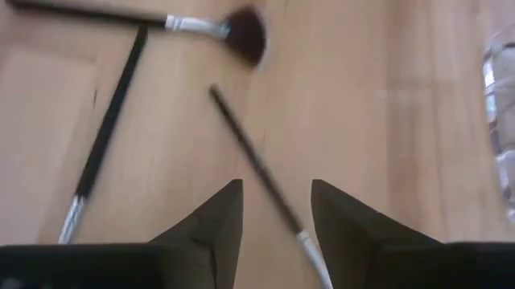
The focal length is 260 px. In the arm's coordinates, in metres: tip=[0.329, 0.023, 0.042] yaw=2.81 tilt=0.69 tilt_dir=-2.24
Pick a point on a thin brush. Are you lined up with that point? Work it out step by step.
Thin brush: at (257, 172)
Where the gripper would land, going straight down: (249, 199)
Offset right in the image ≈ 0.005 m
Offset up in the image ≈ 0.016 m
Image right, in the arm's axes = (cos(yaw), sin(yaw)) = (cos(2.81), sin(2.81)) = (-0.946, 0.326)
Image up, in the arm's axes = (-sin(yaw), cos(yaw)) = (-0.326, -0.946)
Move = offset right × image right + offset up × image up = 0.005 × (-0.946, 0.326) + 0.016 × (-0.326, -0.946) = (-0.010, -0.014) m
Target = tip + move = (0.329, 0.023) + (-0.010, -0.014) = (0.319, 0.009) m
Distance to move = √((-0.010)² + (-0.014)²) = 0.017 m
Lined up (within 0.02 m)? 0.017 < 0.02, so yes
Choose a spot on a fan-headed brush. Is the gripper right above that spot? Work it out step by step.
Fan-headed brush: at (217, 28)
Where the gripper would land, going straight down: (249, 199)
Offset right in the image ≈ -0.026 m
Offset up in the image ≈ 0.115 m
Image right, in the arm's axes = (cos(yaw), sin(yaw)) = (cos(2.81), sin(2.81)) = (-0.946, 0.326)
Image up, in the arm's axes = (-sin(yaw), cos(yaw)) = (-0.326, -0.946)
Move = offset right × image right + offset up × image up = -0.026 × (-0.946, 0.326) + 0.115 × (-0.326, -0.946) = (-0.013, -0.117) m
Target = tip + move = (0.329, 0.023) + (-0.013, -0.117) = (0.316, -0.094) m
Distance to move = √((-0.013)² + (-0.117)²) = 0.118 m
Lined up (within 0.02 m)? 0.118 ≥ 0.02, so no
